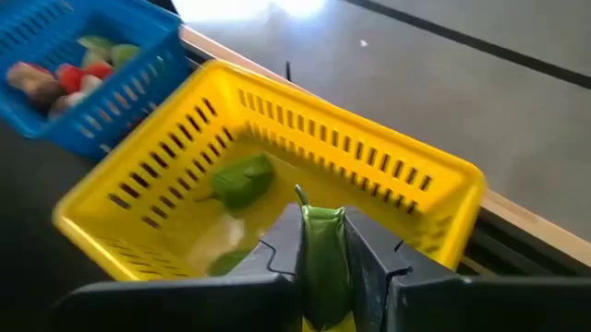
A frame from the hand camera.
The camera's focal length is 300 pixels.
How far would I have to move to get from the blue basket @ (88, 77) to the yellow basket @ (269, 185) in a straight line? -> 16.4cm
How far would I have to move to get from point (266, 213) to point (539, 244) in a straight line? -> 14.0cm
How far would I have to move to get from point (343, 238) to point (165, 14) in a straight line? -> 19.9cm
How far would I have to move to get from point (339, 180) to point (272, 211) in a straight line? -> 4.4cm
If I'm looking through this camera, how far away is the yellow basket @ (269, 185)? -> 18.5cm
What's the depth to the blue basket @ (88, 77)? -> 22.2cm
